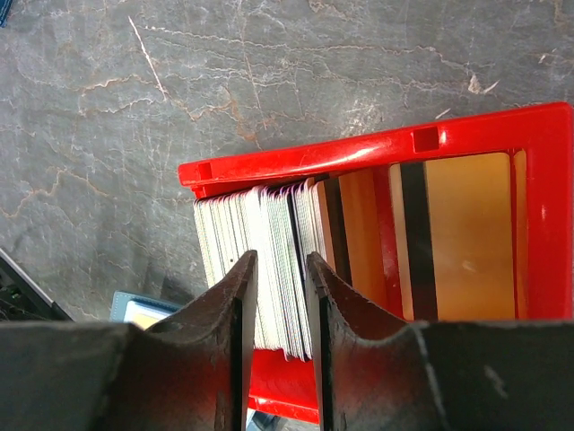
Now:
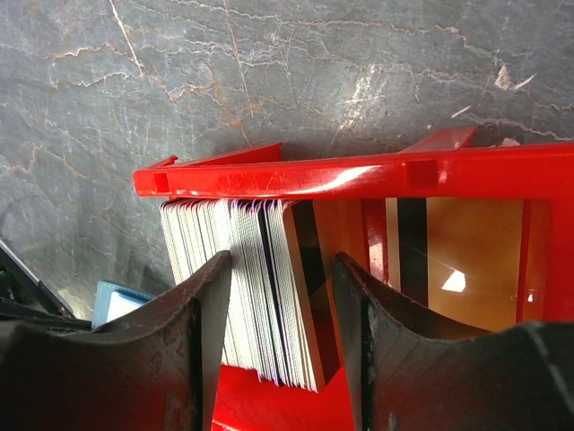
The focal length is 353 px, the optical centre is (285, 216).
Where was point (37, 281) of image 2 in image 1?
[51, 302]
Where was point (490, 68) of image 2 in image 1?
[463, 77]
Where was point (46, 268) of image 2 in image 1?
[61, 287]
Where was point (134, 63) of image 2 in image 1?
[158, 89]
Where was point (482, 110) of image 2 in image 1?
[460, 111]
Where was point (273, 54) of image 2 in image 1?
[283, 75]
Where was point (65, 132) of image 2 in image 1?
[90, 155]
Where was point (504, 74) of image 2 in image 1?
[475, 81]
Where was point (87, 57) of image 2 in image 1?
[115, 87]
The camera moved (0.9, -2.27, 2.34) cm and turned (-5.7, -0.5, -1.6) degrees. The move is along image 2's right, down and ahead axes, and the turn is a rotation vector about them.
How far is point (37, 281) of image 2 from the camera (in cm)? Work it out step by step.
In image 1: (51, 302)
Lens distortion: small
With the camera's turn undone = (51, 302) rotated by (5.7, 0.5, 1.6) degrees = (58, 259)
Shift in y = 259 - 281 = -22 px
Pixels from centre = 259 - 216 = 43 px
Depth = (focal length * move down - pixels from centre * move ahead) / shift = (353 * (-2.27) - 43 * 2.34) / (-22) = (-801.31 - 100.62) / (-22) = -901.93 / (-22) = 41.0 cm
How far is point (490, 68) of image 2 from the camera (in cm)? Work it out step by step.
In image 1: (463, 77)
Lens distortion: small
With the camera's turn undone = (463, 77) rotated by (5.7, 0.5, 1.6) degrees = (480, 39)
Shift in y = 39 - 68 = -29 px
Pixels from centre = 39 - 216 = -177 px
Depth = (focal length * move down - pixels from centre * move ahead) / shift = (353 * (-2.27) - (-177) * 2.34) / (-29) = (-801.31 - (-414.18)) / (-29) = -387.13 / (-29) = 13.3 cm
